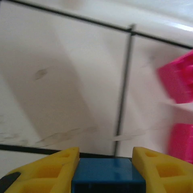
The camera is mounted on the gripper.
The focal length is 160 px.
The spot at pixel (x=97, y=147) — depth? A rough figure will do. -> 115 millimeters
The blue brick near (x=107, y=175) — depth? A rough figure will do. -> 71 millimeters
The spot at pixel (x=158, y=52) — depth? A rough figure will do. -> 131 millimeters
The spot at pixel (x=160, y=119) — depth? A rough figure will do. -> 125 millimeters
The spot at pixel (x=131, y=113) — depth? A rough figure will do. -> 121 millimeters
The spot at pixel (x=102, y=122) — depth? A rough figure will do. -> 117 millimeters
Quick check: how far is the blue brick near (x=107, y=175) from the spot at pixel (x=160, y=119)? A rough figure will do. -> 73 millimeters
